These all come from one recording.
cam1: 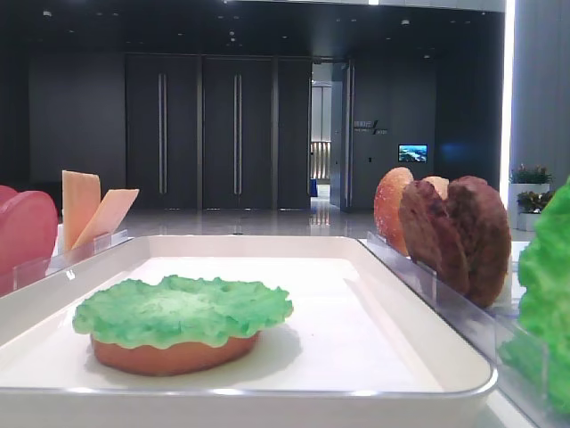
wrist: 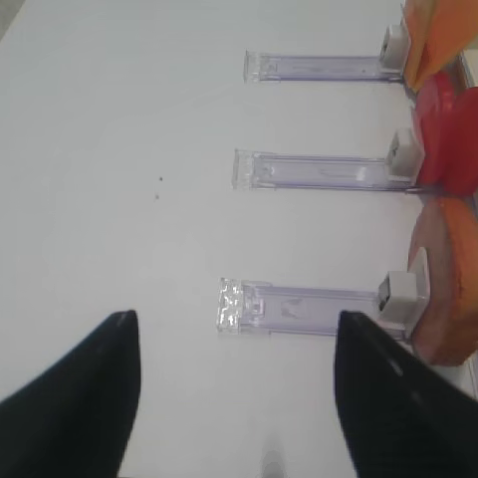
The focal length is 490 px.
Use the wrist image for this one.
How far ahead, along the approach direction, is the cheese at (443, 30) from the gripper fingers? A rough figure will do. approximately 35 cm
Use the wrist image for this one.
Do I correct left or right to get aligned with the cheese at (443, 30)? right
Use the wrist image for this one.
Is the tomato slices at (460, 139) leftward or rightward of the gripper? right
